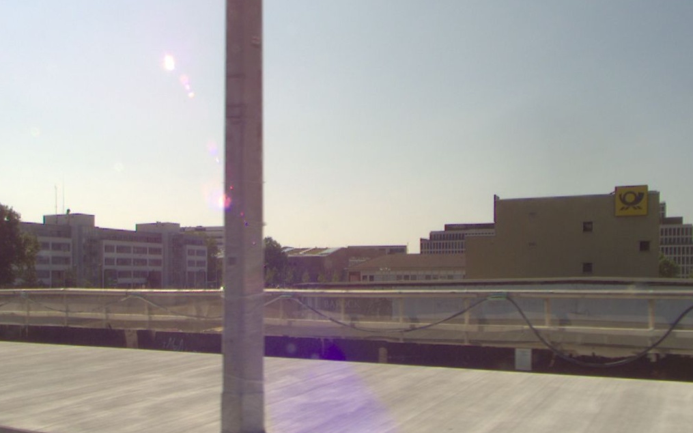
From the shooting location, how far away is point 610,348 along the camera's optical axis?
9.42 m

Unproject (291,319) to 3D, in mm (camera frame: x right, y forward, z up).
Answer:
(-959, 11603, -1737)

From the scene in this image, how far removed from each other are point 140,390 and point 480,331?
16.6 feet

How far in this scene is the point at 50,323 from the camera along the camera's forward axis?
1443 centimetres

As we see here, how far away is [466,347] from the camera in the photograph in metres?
10.3

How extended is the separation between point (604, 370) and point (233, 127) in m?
6.41

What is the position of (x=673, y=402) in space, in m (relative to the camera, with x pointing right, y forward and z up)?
(3.38, 7.27, -1.88)

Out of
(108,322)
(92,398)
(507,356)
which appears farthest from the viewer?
(108,322)

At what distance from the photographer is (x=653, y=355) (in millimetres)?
9208

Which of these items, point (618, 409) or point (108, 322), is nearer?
point (618, 409)

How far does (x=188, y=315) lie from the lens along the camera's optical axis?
41.2 feet

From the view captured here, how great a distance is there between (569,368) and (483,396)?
2.61 m

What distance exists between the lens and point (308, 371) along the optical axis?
9.42 m

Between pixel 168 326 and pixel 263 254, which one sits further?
pixel 168 326

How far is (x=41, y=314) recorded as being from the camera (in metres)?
14.5

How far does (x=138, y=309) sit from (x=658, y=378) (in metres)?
9.15

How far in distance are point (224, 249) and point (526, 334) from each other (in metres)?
5.81

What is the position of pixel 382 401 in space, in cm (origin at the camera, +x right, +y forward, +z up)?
(38, 718, -192)

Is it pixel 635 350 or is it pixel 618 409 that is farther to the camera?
pixel 635 350

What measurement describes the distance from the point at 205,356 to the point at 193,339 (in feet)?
5.23

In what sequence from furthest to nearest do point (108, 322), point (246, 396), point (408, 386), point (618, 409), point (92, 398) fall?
point (108, 322), point (408, 386), point (92, 398), point (618, 409), point (246, 396)

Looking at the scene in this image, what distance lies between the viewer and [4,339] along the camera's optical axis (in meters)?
15.0

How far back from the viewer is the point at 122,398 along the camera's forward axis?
735cm
